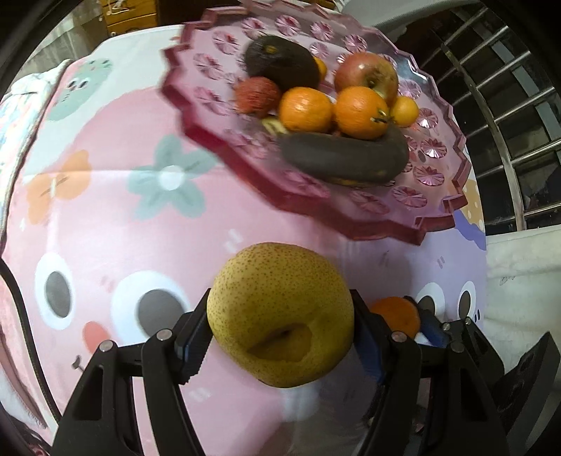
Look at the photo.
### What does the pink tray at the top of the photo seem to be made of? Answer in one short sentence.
It seems to be made of translucent plastic or glass.

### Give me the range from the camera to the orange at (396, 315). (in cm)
about 13 cm

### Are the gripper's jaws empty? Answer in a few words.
No, they hold something.

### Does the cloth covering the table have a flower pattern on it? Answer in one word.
Yes

